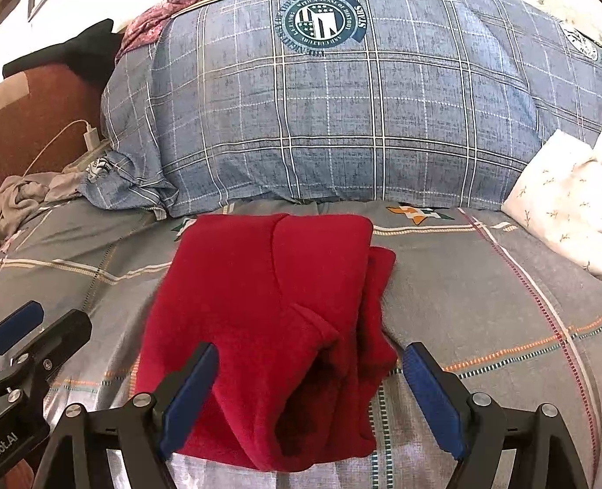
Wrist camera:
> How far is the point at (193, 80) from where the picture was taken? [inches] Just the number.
16.6
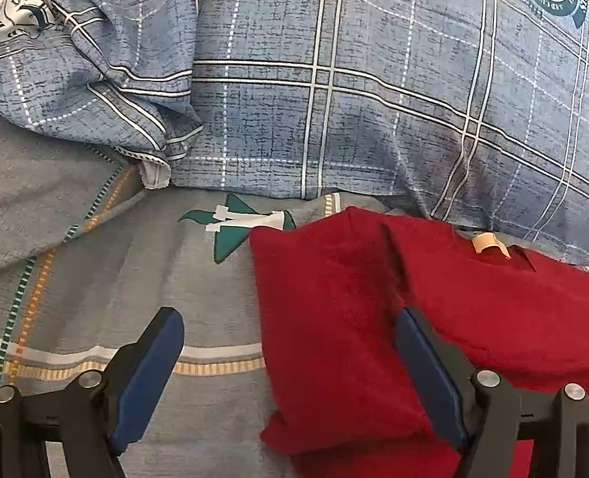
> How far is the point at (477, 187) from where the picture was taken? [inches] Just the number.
11.5
